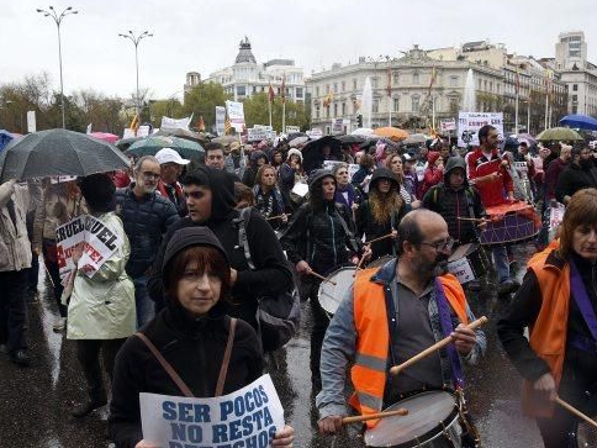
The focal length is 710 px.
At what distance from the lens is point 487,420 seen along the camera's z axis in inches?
210

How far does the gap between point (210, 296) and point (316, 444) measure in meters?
2.88

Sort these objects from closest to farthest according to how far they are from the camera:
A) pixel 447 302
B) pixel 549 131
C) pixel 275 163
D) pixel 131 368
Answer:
pixel 131 368, pixel 447 302, pixel 275 163, pixel 549 131

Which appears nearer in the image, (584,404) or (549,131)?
(584,404)

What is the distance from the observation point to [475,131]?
1840 centimetres

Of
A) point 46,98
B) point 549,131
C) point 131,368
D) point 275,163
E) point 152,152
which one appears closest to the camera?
point 131,368

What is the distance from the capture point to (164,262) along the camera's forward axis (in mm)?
2410

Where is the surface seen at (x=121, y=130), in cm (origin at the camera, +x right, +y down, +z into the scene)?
(-1464, -774, 5833)

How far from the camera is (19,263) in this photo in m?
6.57

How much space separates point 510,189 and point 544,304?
600 centimetres

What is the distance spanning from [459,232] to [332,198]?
257cm

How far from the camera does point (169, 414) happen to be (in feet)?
7.12

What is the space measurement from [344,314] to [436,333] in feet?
1.31

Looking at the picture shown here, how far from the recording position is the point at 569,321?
322cm

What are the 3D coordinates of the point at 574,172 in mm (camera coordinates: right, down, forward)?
(3455, -644, 9125)

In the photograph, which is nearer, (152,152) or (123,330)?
(123,330)

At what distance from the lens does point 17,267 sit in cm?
657

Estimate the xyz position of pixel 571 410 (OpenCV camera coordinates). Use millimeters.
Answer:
(1103, 754, 2892)

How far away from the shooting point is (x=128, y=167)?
5.43 m

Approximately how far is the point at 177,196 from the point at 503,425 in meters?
5.16

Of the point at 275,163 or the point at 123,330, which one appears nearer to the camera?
the point at 123,330

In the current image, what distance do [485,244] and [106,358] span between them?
4873mm

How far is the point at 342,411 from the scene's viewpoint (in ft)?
9.55
